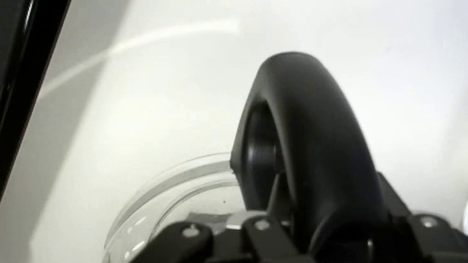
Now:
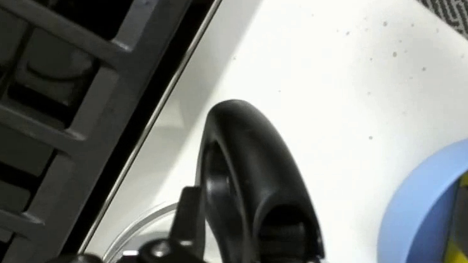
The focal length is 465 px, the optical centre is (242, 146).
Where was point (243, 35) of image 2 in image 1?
out of view
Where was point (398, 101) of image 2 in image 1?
out of view
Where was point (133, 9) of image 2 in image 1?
out of view
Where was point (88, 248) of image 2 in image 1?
out of view
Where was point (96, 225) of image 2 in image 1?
out of view
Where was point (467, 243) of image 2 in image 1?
on the gripper
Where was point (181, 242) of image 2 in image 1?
on the gripper
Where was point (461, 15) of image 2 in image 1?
out of view
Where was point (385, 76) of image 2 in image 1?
out of view
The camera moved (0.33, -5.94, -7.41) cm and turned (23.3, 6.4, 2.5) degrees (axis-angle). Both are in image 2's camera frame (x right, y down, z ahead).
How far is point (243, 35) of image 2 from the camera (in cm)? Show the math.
In image 1: out of view, so can't triangulate
Estimated depth ≈ 28.1 cm
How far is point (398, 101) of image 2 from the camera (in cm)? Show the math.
In image 1: out of view, so can't triangulate
Estimated depth ≈ 31.8 cm
